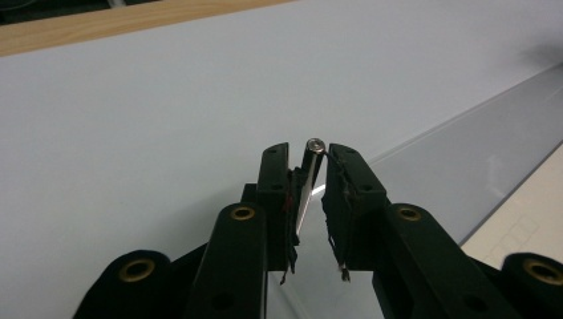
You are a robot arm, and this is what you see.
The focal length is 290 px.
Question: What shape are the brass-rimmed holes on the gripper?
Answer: round

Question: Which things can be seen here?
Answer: gripper, metal pin, pale surface, clear sheet

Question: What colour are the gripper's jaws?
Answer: The gripper's jaws are black.

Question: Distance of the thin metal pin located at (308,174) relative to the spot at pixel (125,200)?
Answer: 10.3 cm

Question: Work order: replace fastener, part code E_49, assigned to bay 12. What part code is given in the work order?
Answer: E_49

